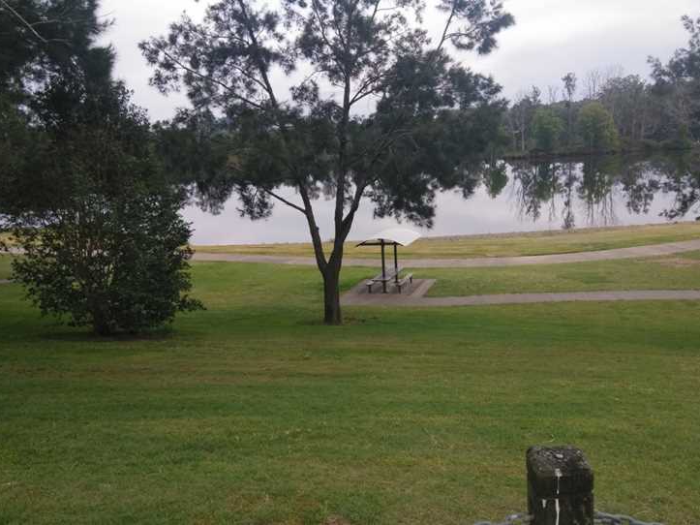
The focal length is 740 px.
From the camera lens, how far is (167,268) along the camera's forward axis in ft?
44.0

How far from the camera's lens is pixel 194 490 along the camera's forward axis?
463 cm

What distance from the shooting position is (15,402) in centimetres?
716

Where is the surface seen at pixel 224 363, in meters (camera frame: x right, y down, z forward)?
(-1.67, 1.34, 9.85)

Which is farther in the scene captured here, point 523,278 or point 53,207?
point 523,278

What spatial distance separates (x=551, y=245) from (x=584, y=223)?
22.2 meters

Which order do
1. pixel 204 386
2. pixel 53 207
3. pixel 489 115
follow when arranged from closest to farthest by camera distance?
pixel 204 386
pixel 53 207
pixel 489 115

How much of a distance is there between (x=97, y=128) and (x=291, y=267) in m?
15.8

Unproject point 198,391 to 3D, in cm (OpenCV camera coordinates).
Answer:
(-157, 135, 776)

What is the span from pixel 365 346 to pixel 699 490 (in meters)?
7.85

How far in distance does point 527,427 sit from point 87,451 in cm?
355

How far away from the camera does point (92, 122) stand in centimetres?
1406

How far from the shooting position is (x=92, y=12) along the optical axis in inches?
473

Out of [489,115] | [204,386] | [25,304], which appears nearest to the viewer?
[204,386]

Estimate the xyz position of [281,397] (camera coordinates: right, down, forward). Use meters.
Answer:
(-0.69, 1.36, 7.50)

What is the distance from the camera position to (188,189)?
15.9 meters

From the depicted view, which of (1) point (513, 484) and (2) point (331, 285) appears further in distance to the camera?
(2) point (331, 285)

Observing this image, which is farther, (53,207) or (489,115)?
(489,115)

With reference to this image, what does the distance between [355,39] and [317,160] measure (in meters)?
2.93

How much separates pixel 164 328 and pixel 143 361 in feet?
16.2

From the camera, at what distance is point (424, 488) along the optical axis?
4663 millimetres

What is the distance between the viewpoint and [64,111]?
14.1 m

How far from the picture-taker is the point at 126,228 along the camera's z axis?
42.0 feet
